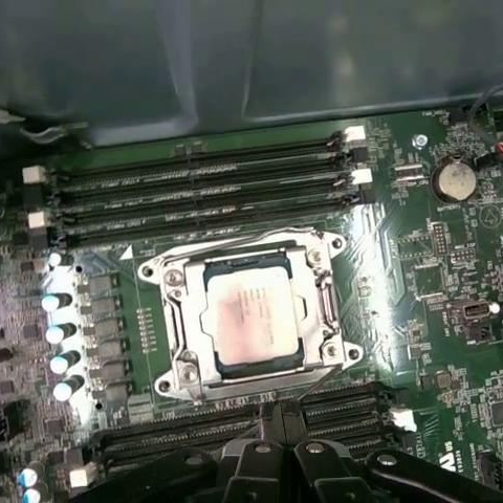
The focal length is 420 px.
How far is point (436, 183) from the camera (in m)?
0.213
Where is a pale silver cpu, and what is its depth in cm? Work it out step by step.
Location: (249, 303)
Endpoints: (167, 327), (336, 301)
Apparent span = sqrt((336 - 167)**2 + (327 - 301)**2) = 171 px
True span ~ 8.3 cm
Depth = focal length * true span / apparent span = 420 * 8.3 / 171 = 20.4 cm
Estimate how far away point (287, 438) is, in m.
0.123
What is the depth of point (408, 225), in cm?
21.5
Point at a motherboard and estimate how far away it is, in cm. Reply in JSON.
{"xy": [124, 298], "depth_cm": 20.1}
